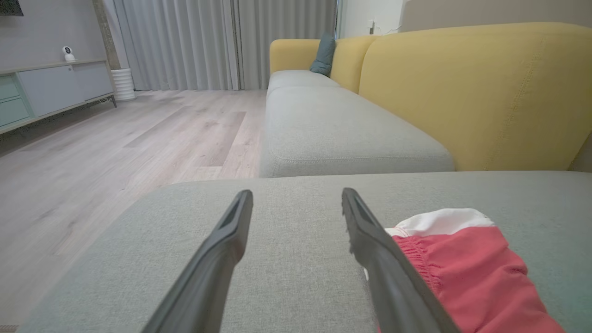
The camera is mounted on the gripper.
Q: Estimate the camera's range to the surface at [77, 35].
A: 2.272 m
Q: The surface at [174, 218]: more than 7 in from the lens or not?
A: yes
